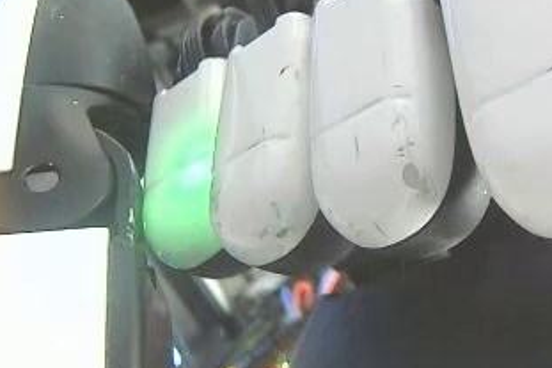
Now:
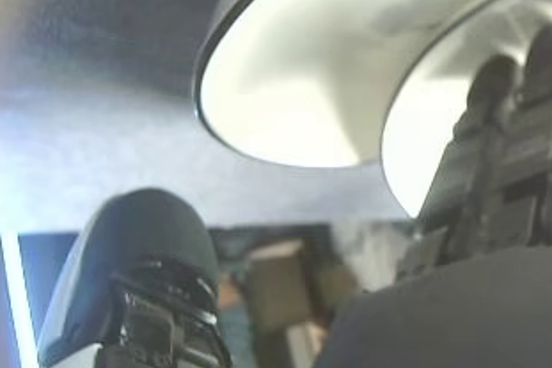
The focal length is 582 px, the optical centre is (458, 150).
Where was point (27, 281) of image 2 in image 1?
out of view
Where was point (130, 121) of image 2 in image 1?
out of view
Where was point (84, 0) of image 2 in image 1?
out of view
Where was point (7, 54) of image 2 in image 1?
out of view
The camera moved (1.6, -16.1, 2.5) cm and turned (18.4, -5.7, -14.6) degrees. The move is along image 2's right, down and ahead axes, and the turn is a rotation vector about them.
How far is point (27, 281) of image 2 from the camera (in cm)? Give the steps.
Same point in image 1: out of view, so can't triangulate
Depth ≈ 49.1 cm
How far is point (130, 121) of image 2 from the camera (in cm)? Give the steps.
Same point in image 1: out of view, so can't triangulate
Depth ≈ 20.2 cm
